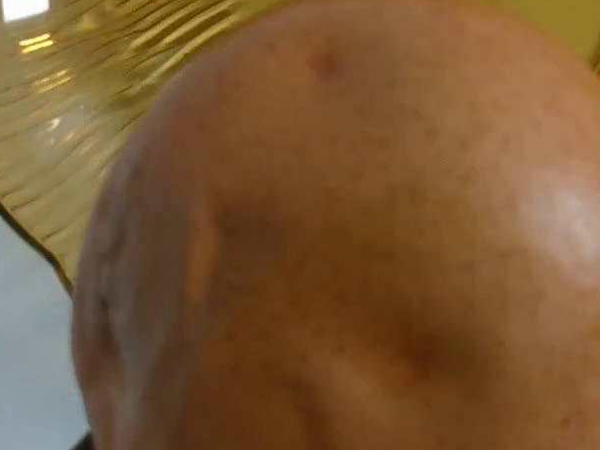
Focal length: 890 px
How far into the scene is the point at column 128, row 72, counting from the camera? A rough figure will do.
240 millimeters
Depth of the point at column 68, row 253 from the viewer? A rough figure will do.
226 millimeters
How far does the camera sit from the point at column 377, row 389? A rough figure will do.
69 millimeters
